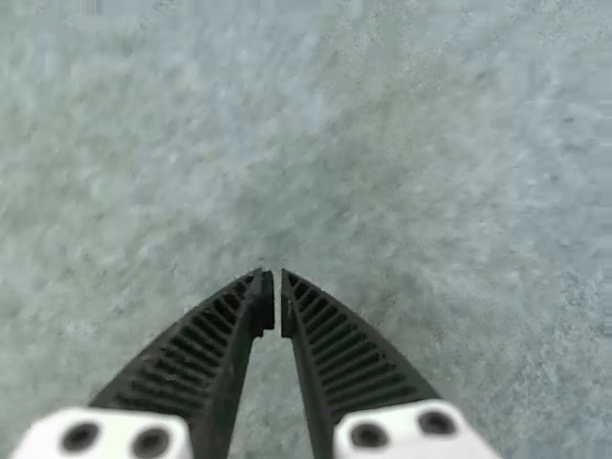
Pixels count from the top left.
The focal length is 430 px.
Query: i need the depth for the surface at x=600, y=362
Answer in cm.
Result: 18 centimetres
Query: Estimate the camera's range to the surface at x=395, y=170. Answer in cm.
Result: 19 centimetres
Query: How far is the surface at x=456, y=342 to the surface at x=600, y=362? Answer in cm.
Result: 6 centimetres
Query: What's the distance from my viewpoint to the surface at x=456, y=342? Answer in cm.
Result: 18 centimetres
